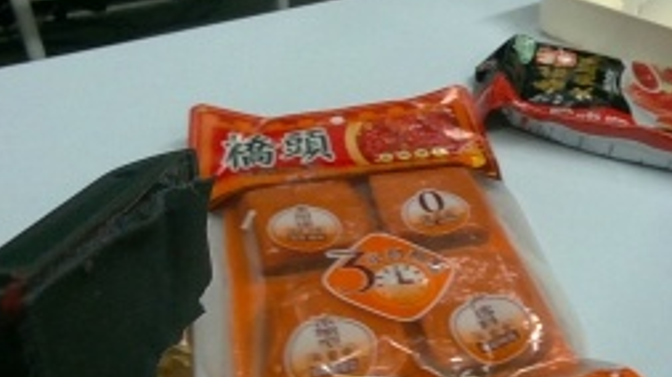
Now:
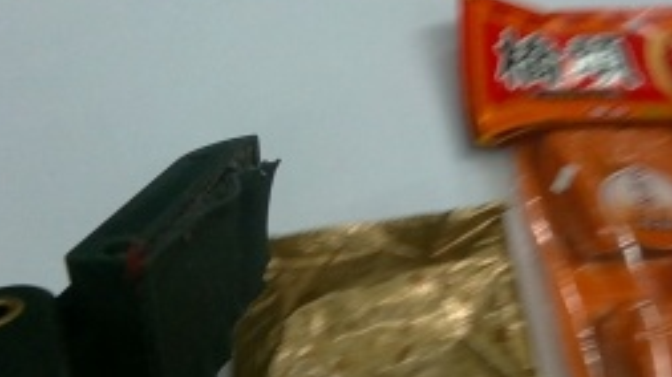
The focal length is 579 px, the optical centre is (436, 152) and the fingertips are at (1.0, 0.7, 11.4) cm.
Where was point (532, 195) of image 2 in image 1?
[231, 237]
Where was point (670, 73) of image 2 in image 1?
[361, 147]
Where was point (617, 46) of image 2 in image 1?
[322, 134]
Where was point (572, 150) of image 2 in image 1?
[256, 201]
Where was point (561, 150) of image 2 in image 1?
[249, 202]
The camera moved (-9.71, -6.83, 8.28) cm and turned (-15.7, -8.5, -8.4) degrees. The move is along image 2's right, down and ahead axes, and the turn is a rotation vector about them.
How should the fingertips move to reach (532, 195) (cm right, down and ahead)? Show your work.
In image 1: (231, 237)
Lens distortion: small
Corrected for the turn = (231, 237) rotated by (15.7, 8.5, 8.4) degrees = (325, 54)
Shift in x = 325 - 532 = -207 px
Pixels from centre = 325 - 436 = -111 px
Depth = (focal length · move right - pixels from centre · move ahead) / shift = (579 · (-9.71) - (-111) · 8.28) / (-207) = (-5622.09 - (-919.08)) / (-207) = -4703.01 / (-207) = 22.7 cm
Right of the camera = (x - centre x) · depth / focal length = (532 - 436) · 22.7 / 579 = 3.8 cm
Down from the camera = (y - centre y) · depth / focal length = (195 - 152) · 22.7 / 579 = 1.7 cm
Offset = (right, down, depth) - fingertips = (3.8, 1.7, 22.7) - (1.0, 0.7, 11.4) = (2.8, 1.0, 11.3) cm
Between the fingers? no
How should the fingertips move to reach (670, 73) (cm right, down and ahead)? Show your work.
In image 1: (361, 147)
Lens distortion: small
Corrected for the turn = (361, 147) rotated by (15.7, 8.5, 8.4) degrees = (460, -20)
Shift in x = 460 - 670 = -210 px
Pixels from centre = 460 - 436 = 24 px
Depth = (focal length · move right - pixels from centre · move ahead) / shift = (579 · (-9.71) - 24 · 8.28) / (-210) = (-5622.09 - 198.72) / (-210) = -5820.81 / (-210) = 27.7 cm
Right of the camera = (x - centre x) · depth / focal length = (670 - 436) · 27.7 / 579 = 11.2 cm
Down from the camera = (y - centre y) · depth / focal length = (73 - 152) · 27.7 / 579 = -3.8 cm
Offset = (right, down, depth) - fingertips = (11.2, -3.8, 27.7) - (1.0, 0.7, 11.4) = (10.2, -4.5, 16.3) cm
Between the fingers? no
